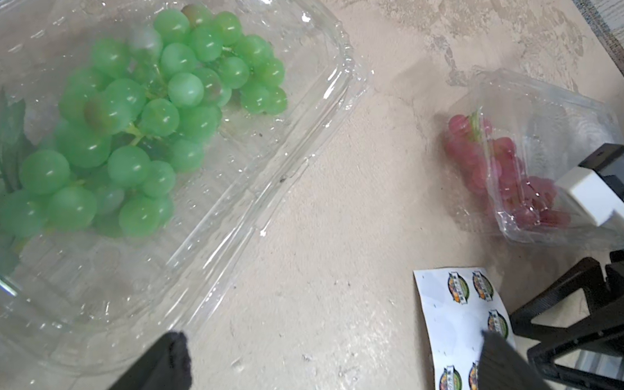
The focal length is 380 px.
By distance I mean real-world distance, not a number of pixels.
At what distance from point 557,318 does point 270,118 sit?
29.1 centimetres

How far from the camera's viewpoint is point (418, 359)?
273 millimetres

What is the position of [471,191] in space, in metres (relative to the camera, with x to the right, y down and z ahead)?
(0.142, -0.004, 0.329)

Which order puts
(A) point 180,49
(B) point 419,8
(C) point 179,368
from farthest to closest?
(B) point 419,8
(A) point 180,49
(C) point 179,368

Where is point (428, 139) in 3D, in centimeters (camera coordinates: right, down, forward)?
(10.3, -4.7, 32.3)

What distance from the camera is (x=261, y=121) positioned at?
258 mm

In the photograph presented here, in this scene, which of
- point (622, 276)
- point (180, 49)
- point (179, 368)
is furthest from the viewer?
point (622, 276)

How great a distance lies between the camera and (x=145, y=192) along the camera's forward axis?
0.190 m

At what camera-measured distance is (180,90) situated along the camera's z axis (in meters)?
0.190

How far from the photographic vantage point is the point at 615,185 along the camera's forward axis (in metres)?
0.247

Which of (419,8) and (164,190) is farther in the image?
(419,8)

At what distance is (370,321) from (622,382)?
170mm

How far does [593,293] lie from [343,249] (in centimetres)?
20.5

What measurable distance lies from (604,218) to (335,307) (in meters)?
0.190

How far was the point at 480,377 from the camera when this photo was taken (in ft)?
0.324

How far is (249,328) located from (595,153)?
266 millimetres

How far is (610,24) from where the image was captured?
0.539m

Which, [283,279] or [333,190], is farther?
[333,190]

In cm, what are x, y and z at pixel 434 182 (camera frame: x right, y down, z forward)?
(10.3, -1.1, 31.4)

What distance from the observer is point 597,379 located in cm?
26.2

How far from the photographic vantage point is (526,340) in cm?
31.4

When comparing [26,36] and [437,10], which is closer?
[26,36]

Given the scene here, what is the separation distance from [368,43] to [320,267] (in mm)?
187
